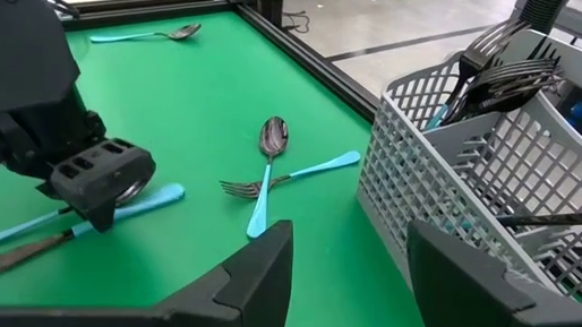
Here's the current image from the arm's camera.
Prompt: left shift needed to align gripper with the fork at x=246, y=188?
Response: yes

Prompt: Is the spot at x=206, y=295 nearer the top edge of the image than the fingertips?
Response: No.

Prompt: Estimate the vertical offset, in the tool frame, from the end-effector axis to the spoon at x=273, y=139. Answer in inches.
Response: Shift 2.6 in down.

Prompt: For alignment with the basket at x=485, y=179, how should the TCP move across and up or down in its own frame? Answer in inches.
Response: Shift 5.6 in right and 2.7 in down.

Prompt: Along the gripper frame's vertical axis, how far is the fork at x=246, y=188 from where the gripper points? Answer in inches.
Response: The gripper should go 3.9 in down.

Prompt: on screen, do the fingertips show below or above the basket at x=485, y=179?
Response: The fingertips appear below the basket at x=485, y=179 in the image.

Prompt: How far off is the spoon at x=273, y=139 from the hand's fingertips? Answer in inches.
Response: 13.4 in.

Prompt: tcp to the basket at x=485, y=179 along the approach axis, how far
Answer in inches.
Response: It's 8.4 in.

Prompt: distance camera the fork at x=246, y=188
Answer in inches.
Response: It's about 15.2 in away.

